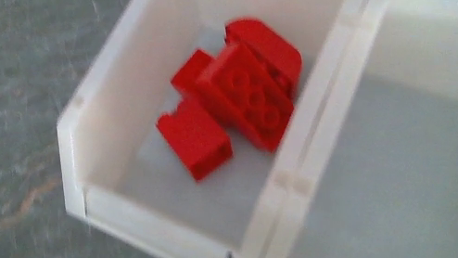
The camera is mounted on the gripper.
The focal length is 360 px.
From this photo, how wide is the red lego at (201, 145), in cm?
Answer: ~3 centimeters
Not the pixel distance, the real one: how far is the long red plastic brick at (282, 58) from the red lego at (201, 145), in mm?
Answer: ~75 millimeters
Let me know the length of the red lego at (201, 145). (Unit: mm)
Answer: ~45 millimeters
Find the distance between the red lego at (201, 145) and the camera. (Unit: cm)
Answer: ~22 centimeters
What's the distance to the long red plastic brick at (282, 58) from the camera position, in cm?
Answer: ~23 centimeters
